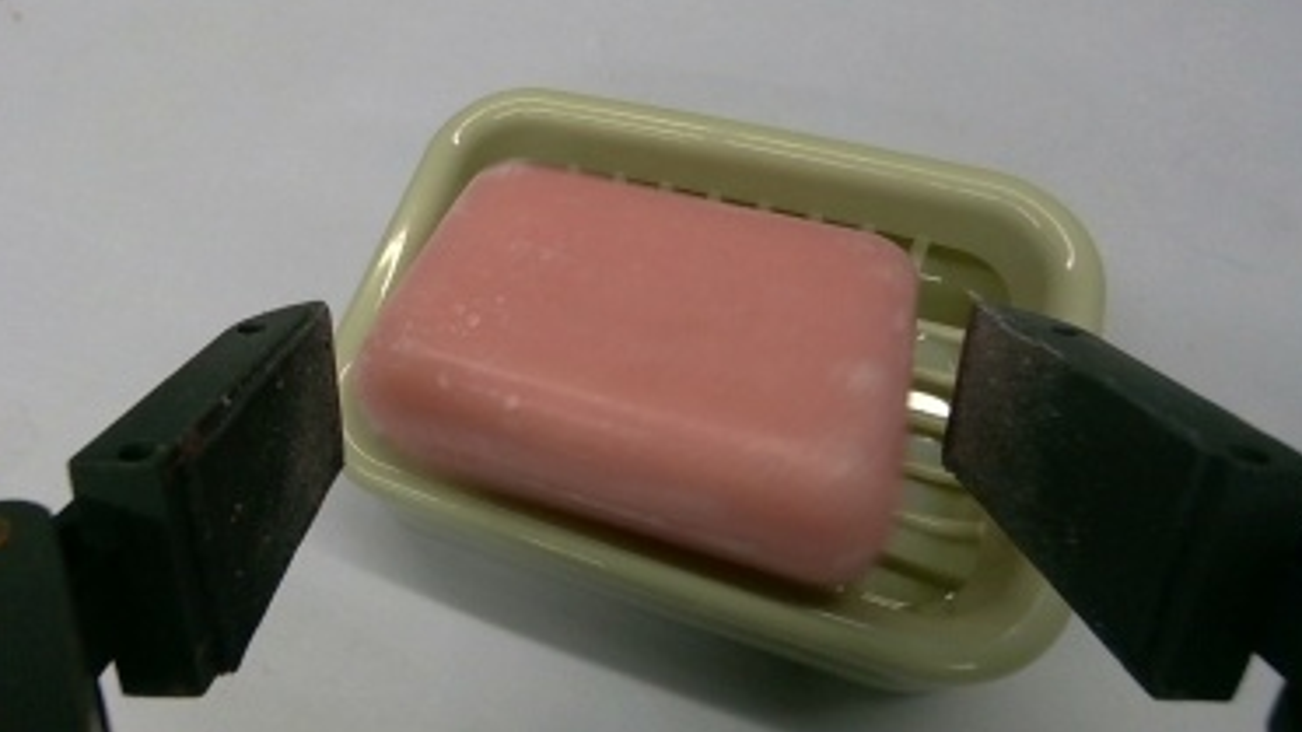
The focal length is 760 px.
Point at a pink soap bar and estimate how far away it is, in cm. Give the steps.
Pixel: (635, 358)
Endpoints: (400, 284), (905, 428)
Apparent size = √((905 - 400)² + (428 - 284)²) = 525 px
Actual size ≈ 7.9 cm
Depth = focal length × actual size / apparent size = 760 × 7.9 / 525 = 11.4 cm
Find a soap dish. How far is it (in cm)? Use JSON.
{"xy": [950, 618], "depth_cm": 10.5}
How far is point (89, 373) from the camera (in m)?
0.18
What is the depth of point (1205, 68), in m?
0.17
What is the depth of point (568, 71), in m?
0.19
